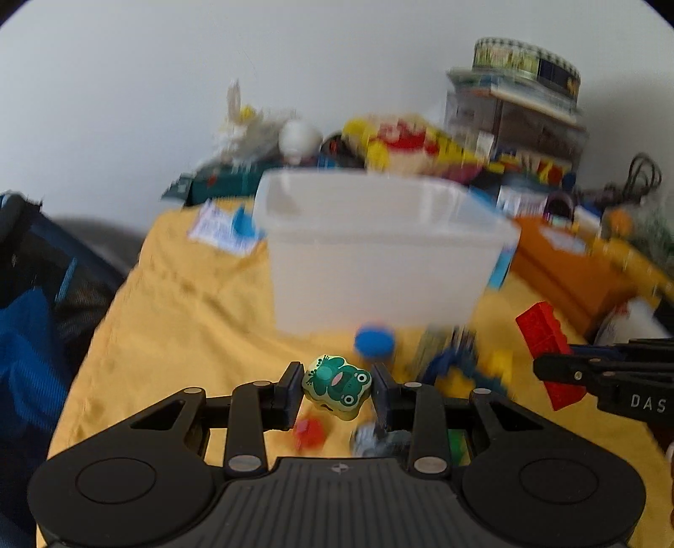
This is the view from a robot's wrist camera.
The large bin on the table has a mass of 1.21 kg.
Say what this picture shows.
The picture shows two black robot grippers holding small objects over a cluttered table with a large plastic bin on it.
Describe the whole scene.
A black gripper holds a small green item with a frog face above a table, and another gripper at the right holds a red object. A big empty-looking bin stands on the table with small colourful items in front of it. Behind it, bags, boxes and other clutter are piled against a pale wall.
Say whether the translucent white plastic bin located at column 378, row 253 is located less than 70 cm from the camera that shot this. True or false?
true
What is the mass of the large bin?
The large bin has a mass of 1.21 kg.
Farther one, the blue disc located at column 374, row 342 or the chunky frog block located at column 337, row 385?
the blue disc
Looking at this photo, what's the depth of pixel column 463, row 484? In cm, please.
around 5.1 cm
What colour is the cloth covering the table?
The cloth is yellow.
